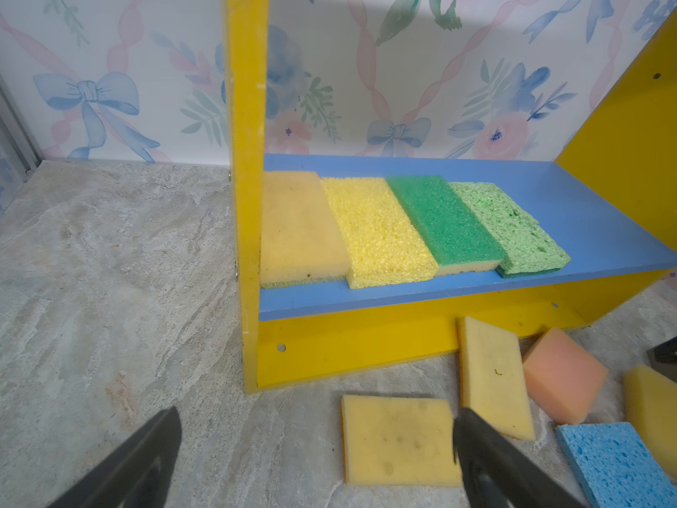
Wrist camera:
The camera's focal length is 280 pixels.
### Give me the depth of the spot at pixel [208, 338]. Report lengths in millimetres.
The distance between the lens and the spot at pixel [208, 338] is 313mm.

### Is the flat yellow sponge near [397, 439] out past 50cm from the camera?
nope

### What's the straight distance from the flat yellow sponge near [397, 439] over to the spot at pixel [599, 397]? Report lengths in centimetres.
The direct distance between the flat yellow sponge near [397, 439] and the spot at pixel [599, 397] works out to 30.0cm.

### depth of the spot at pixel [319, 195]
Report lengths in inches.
Relative to the camera, the spot at pixel [319, 195] sits at a depth of 10.2in.

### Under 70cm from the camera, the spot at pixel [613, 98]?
yep

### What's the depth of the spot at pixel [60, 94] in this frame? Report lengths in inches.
Along the camera's viewing axis, the spot at pixel [60, 94] is 16.7in out.

